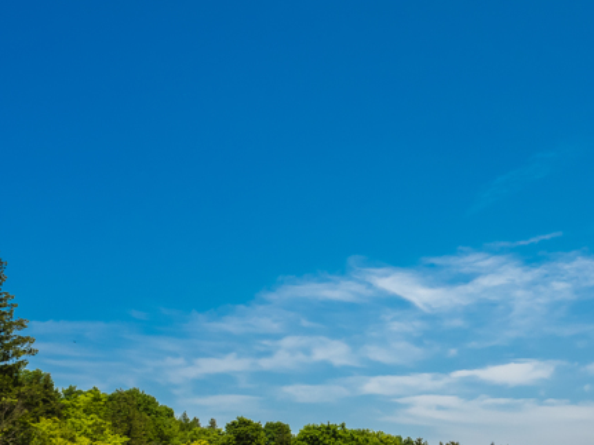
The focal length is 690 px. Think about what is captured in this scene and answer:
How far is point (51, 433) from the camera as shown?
45.9m

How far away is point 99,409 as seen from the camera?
80.8 metres

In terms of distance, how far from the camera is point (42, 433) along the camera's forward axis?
45.4 meters

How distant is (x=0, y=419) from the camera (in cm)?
4387

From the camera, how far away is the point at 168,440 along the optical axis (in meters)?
79.7

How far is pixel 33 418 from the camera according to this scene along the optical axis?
49.6 m

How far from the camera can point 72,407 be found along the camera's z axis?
237 feet

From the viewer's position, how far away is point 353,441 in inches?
3127
